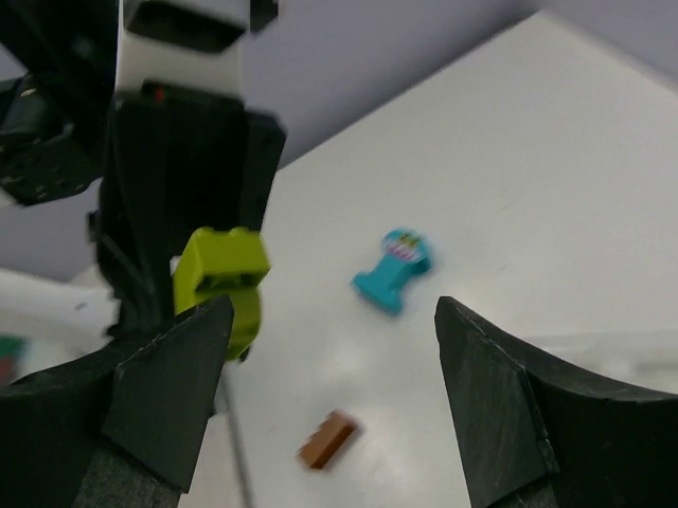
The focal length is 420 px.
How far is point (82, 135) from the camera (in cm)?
25.2
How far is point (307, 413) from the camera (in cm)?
49.4
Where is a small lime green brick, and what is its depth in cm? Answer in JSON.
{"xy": [219, 264], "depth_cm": 17.5}
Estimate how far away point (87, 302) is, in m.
0.46
